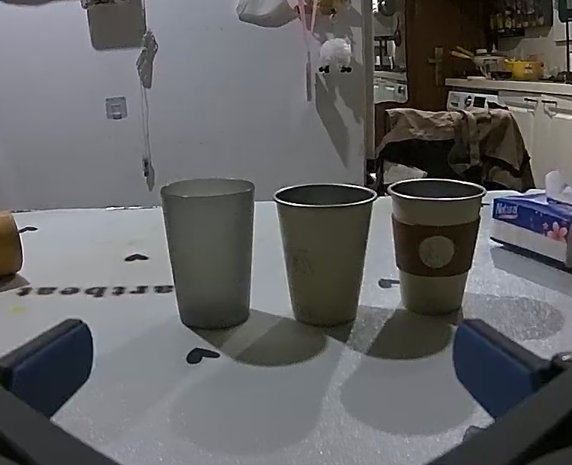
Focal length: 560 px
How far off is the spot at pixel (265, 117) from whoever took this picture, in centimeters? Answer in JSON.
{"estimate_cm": 141.6}

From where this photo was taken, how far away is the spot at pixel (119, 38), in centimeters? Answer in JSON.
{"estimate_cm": 132.0}

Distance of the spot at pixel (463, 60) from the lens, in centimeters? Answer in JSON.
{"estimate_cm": 333.5}

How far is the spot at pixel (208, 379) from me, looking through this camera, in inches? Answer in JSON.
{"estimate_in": 14.4}

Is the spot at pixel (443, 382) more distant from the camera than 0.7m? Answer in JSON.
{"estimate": false}

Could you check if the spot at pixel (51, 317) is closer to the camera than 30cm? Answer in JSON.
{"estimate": false}

